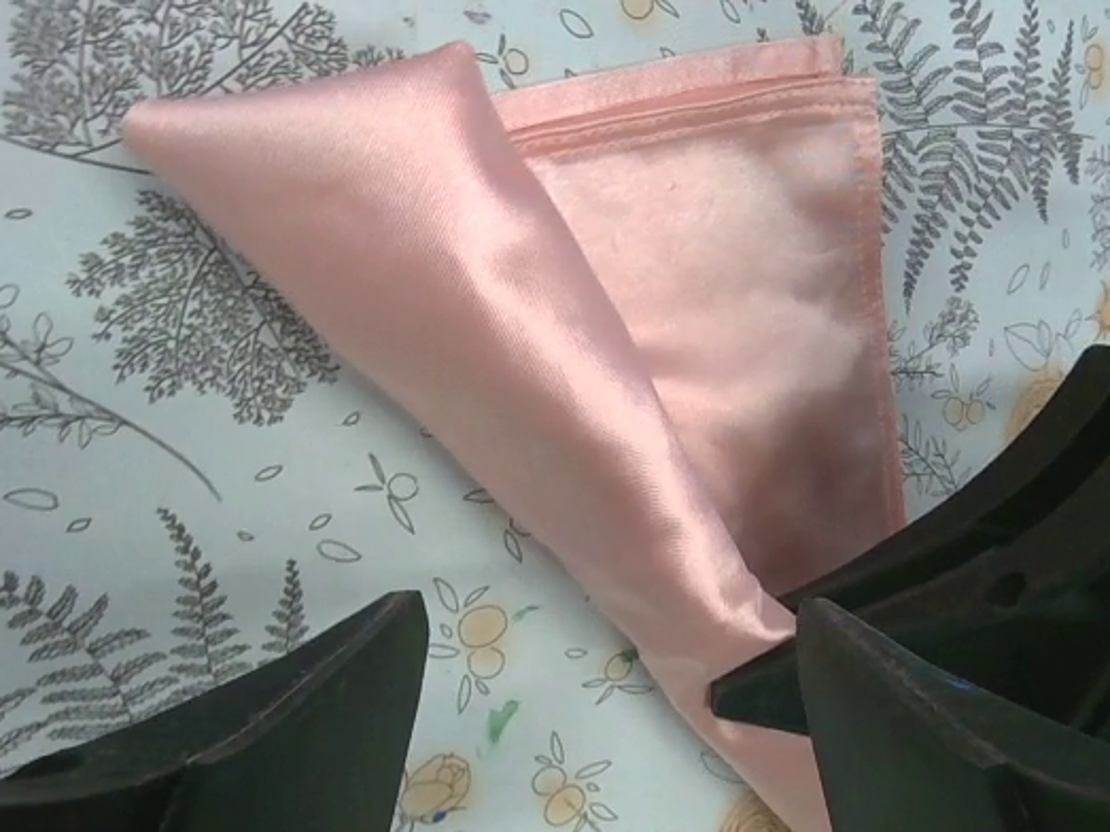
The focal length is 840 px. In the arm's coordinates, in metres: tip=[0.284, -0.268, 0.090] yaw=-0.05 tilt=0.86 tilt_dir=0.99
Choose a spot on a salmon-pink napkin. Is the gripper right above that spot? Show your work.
Salmon-pink napkin: pixel (697, 179)
Going straight down, the gripper lands at: (475, 550)
Gap right in the picture ≈ 0.058 m
Gap up in the picture ≈ 0.092 m
Picture right, in the arm's axes = (cos(yaw), sin(yaw)) = (cos(-0.05), sin(-0.05)) = (0.999, -0.050)
Picture up, in the arm's axes = (-sin(yaw), cos(yaw)) = (0.050, 0.999)
Move = gap right × picture right + gap up × picture up = 0.058 × (0.999, -0.050) + 0.092 × (0.050, 0.999) = (0.063, 0.089) m
New position = tip + move = (0.284, -0.268) + (0.063, 0.089) = (0.347, -0.179) m
Length of the move = √(0.063² + 0.089²) = 0.109 m
Lined up (within 0.02 m)? 0.109 ≥ 0.02, so no
